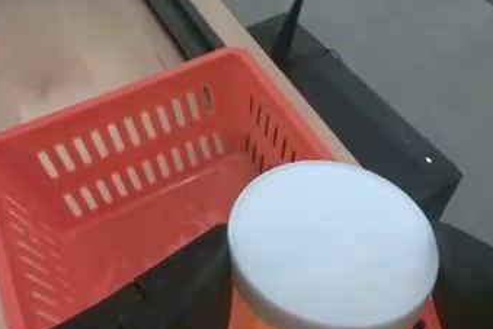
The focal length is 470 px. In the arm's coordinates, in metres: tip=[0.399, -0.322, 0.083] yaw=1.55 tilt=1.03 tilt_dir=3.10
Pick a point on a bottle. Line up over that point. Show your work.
Bottle: pixel (327, 277)
Where the gripper would land: (332, 240)
Error right in the picture ≈ -0.003 m
Error up in the picture ≈ -0.013 m
Picture right, in the arm's axes = (cos(yaw), sin(yaw)) = (cos(1.55), sin(1.55)) = (0.021, 1.000)
Picture up, in the arm's axes = (-sin(yaw), cos(yaw)) = (-1.000, 0.021)
Move = error right × picture right + error up × picture up = -0.003 × (0.021, 1.000) + (-0.013) × (-1.000, 0.021) = (0.013, -0.003) m
Target = tip + move = (0.399, -0.322) + (0.013, -0.003) = (0.412, -0.325) m
Distance to move = √(0.013² + (-0.003)²) = 0.013 m
Already lined up (within 0.02 m)? 0.013 < 0.02, so yes
